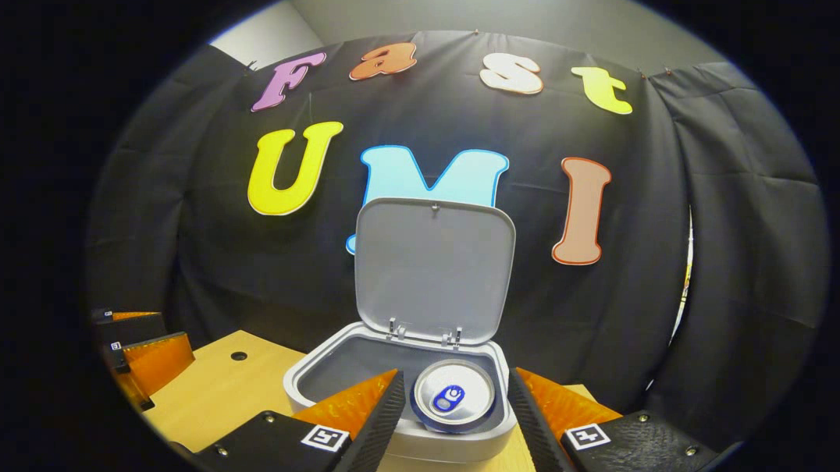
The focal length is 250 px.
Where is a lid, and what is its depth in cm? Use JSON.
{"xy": [434, 245], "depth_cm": 28.3}
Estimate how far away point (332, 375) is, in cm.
23.9
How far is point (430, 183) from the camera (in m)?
0.486
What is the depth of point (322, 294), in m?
0.535
